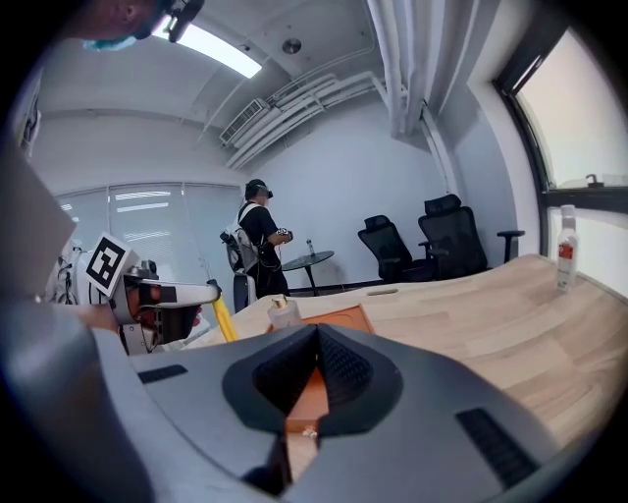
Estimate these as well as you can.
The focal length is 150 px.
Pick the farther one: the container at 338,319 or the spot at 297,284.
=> The spot at 297,284
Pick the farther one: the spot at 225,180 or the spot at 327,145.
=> The spot at 225,180
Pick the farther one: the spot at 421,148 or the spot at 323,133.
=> The spot at 323,133
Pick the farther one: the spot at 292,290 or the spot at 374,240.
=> The spot at 292,290
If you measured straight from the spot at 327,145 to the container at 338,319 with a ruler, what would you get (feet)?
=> Approximately 7.7 ft
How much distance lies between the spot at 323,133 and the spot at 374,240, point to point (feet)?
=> Approximately 5.9 ft
